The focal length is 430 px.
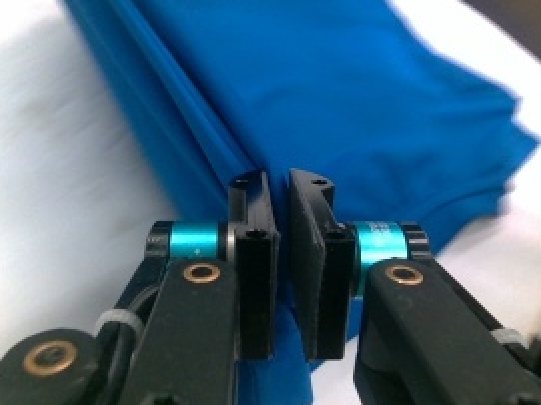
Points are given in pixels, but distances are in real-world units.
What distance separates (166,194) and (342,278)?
0.377 feet

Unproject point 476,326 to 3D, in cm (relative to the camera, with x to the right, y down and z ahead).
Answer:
(2.9, 1.8, 6.4)

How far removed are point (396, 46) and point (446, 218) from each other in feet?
0.486

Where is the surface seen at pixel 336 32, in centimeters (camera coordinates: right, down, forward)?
(4.4, -11.5, 29.8)

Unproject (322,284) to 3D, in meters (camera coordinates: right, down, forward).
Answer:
(0.010, 0.016, 0.088)

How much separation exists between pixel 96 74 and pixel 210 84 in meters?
0.096

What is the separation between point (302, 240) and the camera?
100mm

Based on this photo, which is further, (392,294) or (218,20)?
(218,20)

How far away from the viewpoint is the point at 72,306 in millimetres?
144

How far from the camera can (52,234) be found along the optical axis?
0.509ft

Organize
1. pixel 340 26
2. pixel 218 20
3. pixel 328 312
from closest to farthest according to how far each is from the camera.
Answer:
pixel 328 312 < pixel 218 20 < pixel 340 26

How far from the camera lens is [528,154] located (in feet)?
1.040

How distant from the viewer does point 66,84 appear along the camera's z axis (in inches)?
7.79

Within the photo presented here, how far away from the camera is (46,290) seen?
0.471 ft

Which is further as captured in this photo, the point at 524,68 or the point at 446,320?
the point at 524,68

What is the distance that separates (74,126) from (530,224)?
0.265 metres

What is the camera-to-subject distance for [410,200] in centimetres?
24.0

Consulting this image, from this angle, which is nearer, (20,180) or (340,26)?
(20,180)

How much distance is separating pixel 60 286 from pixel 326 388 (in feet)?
0.340

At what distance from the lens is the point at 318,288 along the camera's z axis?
0.089m

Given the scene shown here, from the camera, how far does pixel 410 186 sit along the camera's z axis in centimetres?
24.5

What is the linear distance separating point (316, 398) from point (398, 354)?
4.20 inches

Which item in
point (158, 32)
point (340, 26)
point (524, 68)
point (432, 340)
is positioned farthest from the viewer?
point (524, 68)
